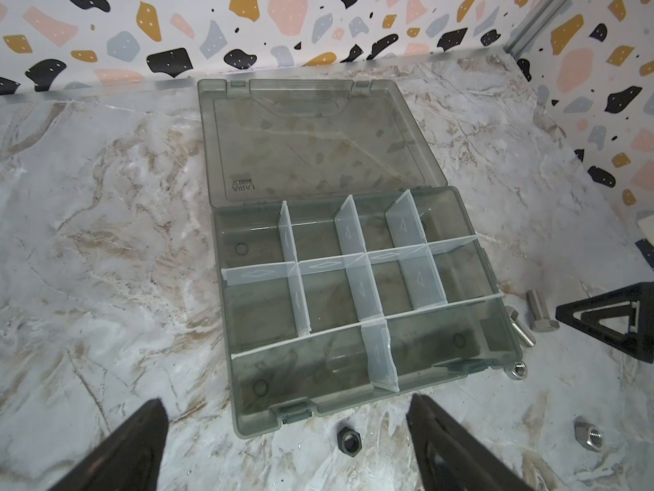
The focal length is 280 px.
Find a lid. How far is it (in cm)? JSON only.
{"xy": [301, 138], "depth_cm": 38.7}
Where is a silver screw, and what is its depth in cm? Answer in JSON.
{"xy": [546, 324], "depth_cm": 35.6}
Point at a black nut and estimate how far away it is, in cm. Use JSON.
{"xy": [350, 442], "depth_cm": 27.8}
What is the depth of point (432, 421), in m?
0.08
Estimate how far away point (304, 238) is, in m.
0.34
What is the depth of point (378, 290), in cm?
33.4
